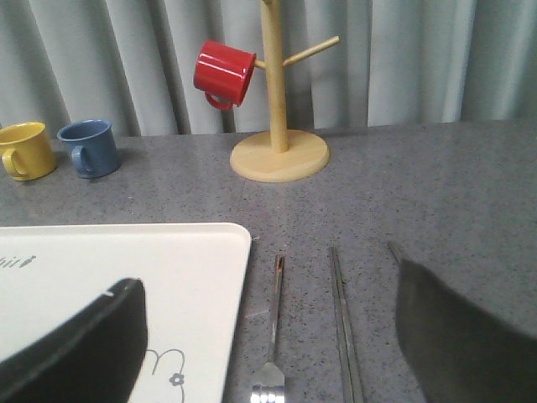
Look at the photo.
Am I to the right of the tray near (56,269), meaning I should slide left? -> Yes.
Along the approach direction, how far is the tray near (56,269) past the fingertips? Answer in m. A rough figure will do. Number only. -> 0.28
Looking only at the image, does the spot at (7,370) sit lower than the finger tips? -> Yes.
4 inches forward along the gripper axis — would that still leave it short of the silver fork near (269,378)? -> Yes.
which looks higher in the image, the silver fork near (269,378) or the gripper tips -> The gripper tips.
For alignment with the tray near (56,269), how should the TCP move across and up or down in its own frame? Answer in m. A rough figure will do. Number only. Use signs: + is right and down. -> -0.23, 0.16
